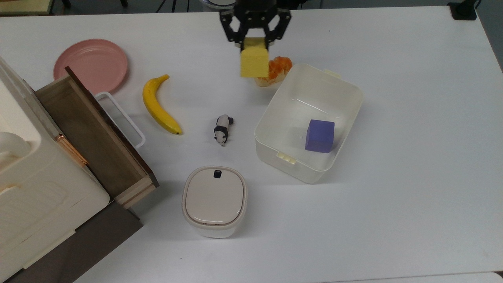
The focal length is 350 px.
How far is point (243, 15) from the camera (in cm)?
66.1
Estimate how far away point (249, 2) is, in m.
0.618
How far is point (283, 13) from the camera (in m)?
0.676
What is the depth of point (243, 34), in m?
0.690
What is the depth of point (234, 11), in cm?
66.0
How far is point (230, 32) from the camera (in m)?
0.689
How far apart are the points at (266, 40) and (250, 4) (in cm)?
11.1
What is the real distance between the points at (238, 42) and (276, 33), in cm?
7.9
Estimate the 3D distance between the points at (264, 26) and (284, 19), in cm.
4.2
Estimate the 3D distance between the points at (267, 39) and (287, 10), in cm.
6.8
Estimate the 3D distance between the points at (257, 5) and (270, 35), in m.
0.094
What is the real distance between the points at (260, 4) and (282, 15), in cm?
7.6
